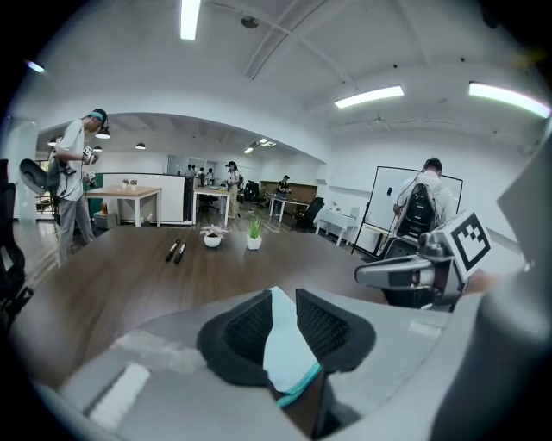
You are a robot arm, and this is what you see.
Query: Where along the depth axis is point (172, 257), counting from the camera?
Result: 0.3 metres
Query: Where along the depth axis is point (284, 130), counting from the camera?
Result: 2.5 metres
Query: Where along the depth axis is point (198, 188), counting from the camera?
Result: 2.6 metres
Query: Where along the depth axis is point (308, 309), counting from the camera?
Result: 0.1 metres
Query: Where along the depth axis is point (379, 233), counting from the camera?
Result: 2.3 metres
Query: Where along the depth axis is point (173, 261), counting from the camera?
Result: 0.3 metres
Query: How far is point (354, 156) from where the picture was taken?
Result: 2.7 metres
